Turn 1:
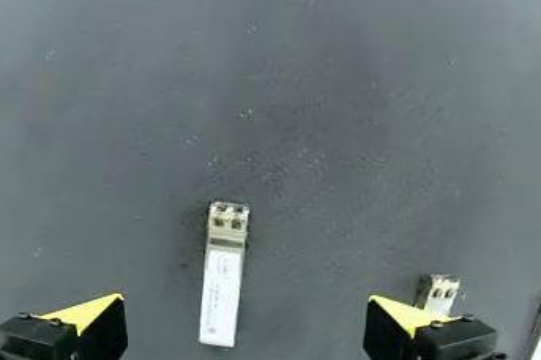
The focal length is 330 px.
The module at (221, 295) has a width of 14 mm.
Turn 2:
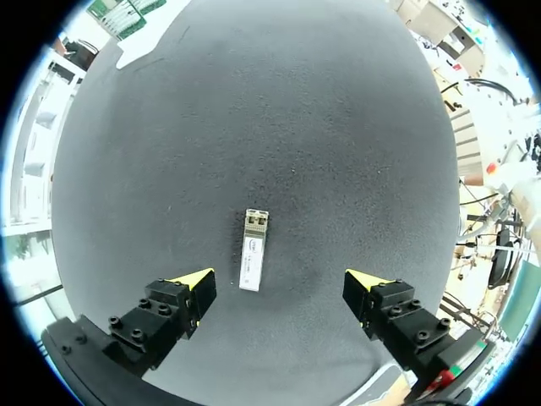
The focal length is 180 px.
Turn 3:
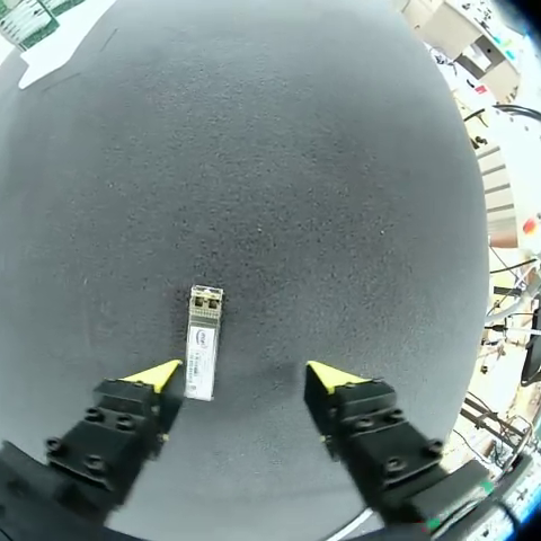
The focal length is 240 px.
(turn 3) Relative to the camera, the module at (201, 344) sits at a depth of 102 mm.
